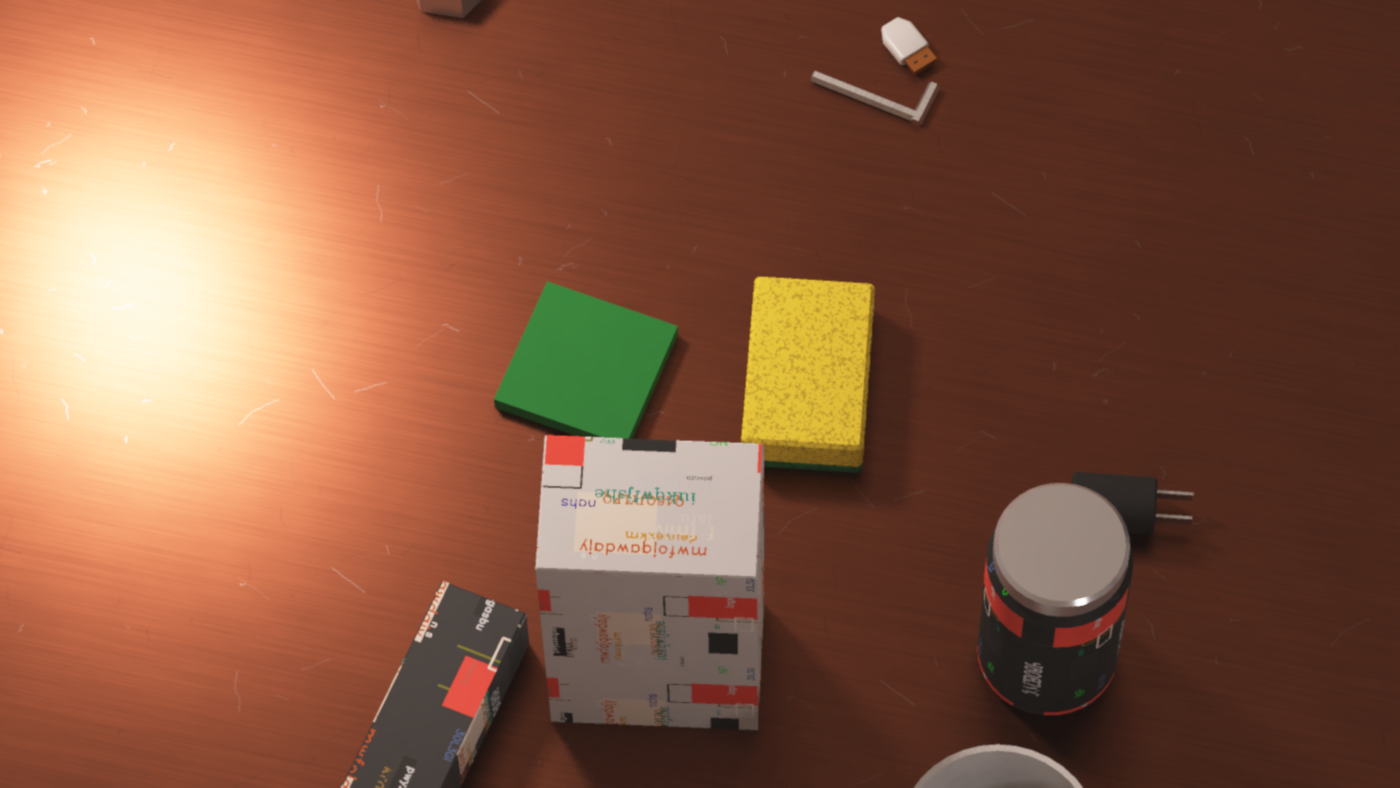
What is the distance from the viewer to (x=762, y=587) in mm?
2301

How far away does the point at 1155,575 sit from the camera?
7.744ft

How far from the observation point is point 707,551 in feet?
7.127

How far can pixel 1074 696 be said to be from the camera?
2306mm

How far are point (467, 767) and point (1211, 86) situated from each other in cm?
52.3

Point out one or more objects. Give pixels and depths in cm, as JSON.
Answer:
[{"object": "plug", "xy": [907, 45], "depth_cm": 248.2}, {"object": "hex key", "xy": [880, 101], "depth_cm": 247.1}]

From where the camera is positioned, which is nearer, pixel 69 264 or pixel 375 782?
pixel 375 782

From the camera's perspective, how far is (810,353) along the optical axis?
2.384 m

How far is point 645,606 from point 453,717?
14.0cm

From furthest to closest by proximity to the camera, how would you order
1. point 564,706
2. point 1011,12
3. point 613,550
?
point 1011,12
point 564,706
point 613,550

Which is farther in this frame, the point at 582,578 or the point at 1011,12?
the point at 1011,12

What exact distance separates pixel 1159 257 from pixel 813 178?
0.178 metres

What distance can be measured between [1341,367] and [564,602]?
44.3 centimetres

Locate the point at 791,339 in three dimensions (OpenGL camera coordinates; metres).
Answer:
(0.045, 0.027, -2.387)

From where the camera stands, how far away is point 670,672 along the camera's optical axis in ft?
7.443

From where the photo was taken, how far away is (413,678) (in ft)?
7.549

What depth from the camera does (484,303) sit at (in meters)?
2.429

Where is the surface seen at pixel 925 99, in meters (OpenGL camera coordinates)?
(0.114, 0.149, -2.471)
